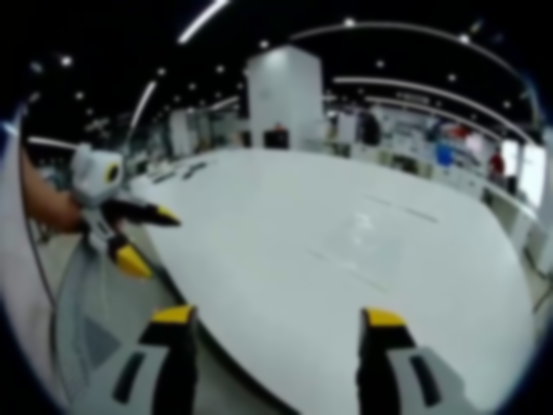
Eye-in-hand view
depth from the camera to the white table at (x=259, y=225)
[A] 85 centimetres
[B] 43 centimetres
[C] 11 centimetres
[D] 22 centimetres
B
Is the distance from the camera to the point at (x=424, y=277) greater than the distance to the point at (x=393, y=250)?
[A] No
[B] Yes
A
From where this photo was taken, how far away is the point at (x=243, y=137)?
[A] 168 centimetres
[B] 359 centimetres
B
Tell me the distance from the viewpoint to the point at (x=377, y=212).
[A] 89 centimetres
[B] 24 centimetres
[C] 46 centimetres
C
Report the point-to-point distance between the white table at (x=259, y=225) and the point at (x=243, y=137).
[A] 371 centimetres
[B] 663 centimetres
A
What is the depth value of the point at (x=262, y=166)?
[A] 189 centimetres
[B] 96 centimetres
B
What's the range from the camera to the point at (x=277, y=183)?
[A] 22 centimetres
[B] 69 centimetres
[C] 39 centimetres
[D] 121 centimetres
B
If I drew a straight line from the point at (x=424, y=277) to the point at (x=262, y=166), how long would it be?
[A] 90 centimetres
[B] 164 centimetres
A
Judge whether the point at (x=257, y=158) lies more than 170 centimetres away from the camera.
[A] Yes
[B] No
B
